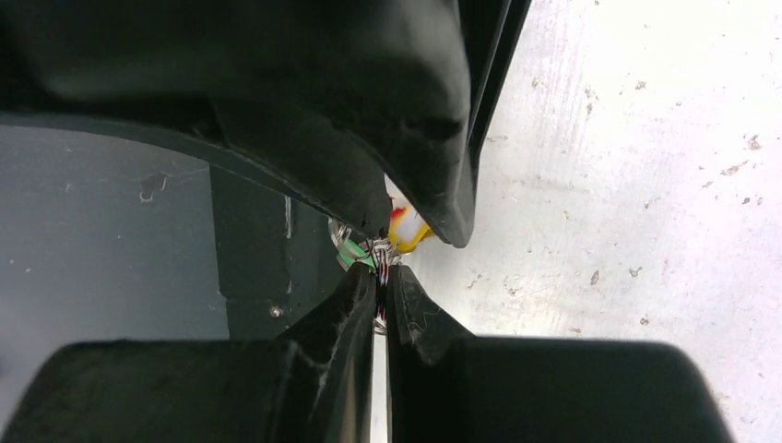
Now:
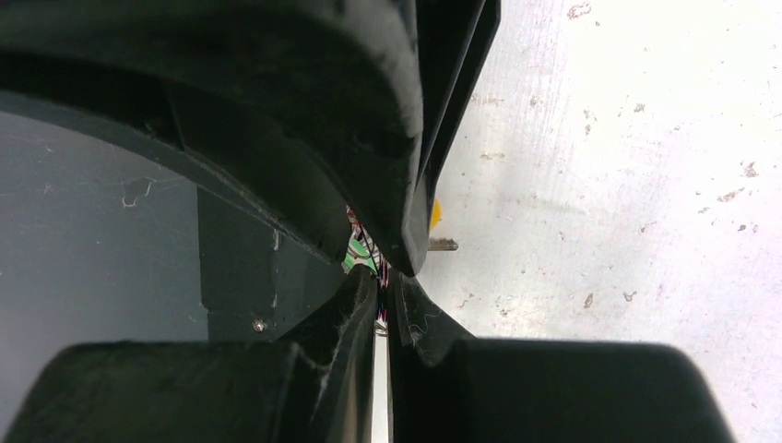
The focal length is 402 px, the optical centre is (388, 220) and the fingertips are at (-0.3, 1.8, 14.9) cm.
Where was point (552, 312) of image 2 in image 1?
[559, 290]
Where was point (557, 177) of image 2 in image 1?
[560, 157]
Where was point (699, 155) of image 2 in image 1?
[701, 130]
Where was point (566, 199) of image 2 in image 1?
[570, 179]
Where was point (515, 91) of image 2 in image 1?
[516, 74]
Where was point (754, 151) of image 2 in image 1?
[758, 124]
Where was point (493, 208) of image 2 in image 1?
[498, 189]
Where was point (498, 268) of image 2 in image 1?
[505, 248]
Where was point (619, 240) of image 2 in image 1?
[623, 217]
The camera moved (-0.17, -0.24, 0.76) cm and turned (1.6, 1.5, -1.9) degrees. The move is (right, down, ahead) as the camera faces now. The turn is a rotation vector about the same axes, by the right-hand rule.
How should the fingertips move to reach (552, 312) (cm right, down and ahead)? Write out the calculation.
Same point in image 1: (559, 290)
Lens distortion: small
With the camera's turn undone = (559, 290) rotated by (-1.6, -1.5, 1.9) degrees = (545, 306)
Shift in x = 545 - 552 = -7 px, too small to triangulate
Depth by eye ~ 26.8 cm
Right of the camera ~ 11.1 cm
Down from the camera ~ 6.2 cm
From the fingertips = (right, down, depth) - fingertips = (11.1, 6.2, 26.8) - (-0.3, 1.8, 14.9) = (11.4, 4.4, 11.9) cm
Between the fingers? no
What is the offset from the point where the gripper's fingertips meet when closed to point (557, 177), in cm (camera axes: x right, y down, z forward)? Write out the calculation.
Same point in image 1: (560, 157)
Lens distortion: small
With the camera's turn undone = (560, 157) rotated by (-1.6, -1.5, 1.9) degrees = (549, 175)
Shift in x = 549 - 557 = -8 px, too small to triangulate
Depth by eye ~ 24.2 cm
Right of the camera = (x - centre x) * depth / focal length = (557 - 388) * 24.2 / 402 = 10.2 cm
Down from the camera = (y - centre y) * depth / focal length = (177 - 220) * 24.2 / 402 = -2.6 cm
From the fingertips = (right, down, depth) - fingertips = (10.2, -2.6, 24.2) - (-0.3, 1.8, 14.9) = (10.5, -4.4, 9.3) cm
Between the fingers? no
